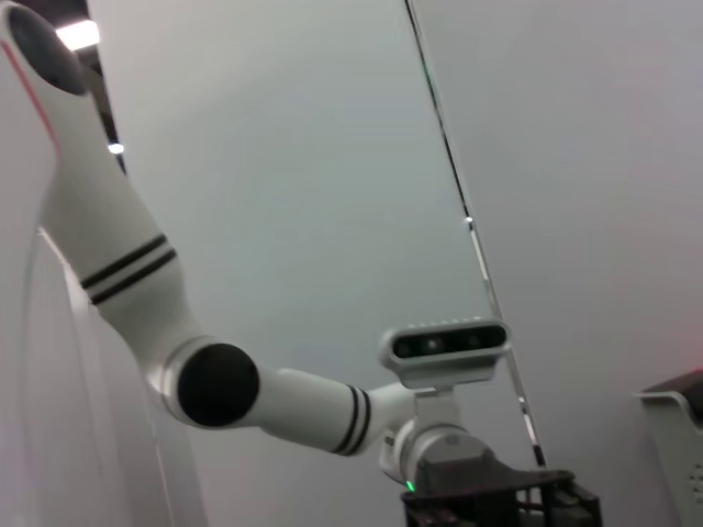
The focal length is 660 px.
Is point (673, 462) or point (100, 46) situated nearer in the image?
point (673, 462)

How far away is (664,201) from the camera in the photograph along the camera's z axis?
0.705m

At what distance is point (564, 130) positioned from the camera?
2.471 feet

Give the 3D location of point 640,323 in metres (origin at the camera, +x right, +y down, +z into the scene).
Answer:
(0.291, 0.060, 0.694)

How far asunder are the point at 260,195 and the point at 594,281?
0.410 meters

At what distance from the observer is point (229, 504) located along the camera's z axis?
786mm

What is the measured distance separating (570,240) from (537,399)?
17.5cm

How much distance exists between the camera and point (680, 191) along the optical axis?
2.304 ft

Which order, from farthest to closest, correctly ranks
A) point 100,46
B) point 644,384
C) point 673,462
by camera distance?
1. point 100,46
2. point 644,384
3. point 673,462

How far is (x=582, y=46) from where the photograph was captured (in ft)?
2.497

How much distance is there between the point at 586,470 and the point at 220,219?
0.517 meters

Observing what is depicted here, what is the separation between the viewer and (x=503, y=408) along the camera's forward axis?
72.8cm

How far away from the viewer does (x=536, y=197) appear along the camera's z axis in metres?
0.748

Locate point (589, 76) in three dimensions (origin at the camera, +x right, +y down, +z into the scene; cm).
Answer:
(25.9, -21.3, 75.4)

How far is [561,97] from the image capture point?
76.0cm

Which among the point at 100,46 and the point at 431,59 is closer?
the point at 431,59

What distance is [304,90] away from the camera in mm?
843

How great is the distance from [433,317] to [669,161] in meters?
0.301

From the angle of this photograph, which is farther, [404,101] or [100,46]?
[100,46]

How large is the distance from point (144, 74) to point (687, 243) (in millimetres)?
709

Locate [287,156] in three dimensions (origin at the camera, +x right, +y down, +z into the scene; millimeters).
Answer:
(-91, -137, 838)

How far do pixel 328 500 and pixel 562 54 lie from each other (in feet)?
1.881

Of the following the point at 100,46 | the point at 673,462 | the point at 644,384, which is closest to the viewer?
the point at 673,462
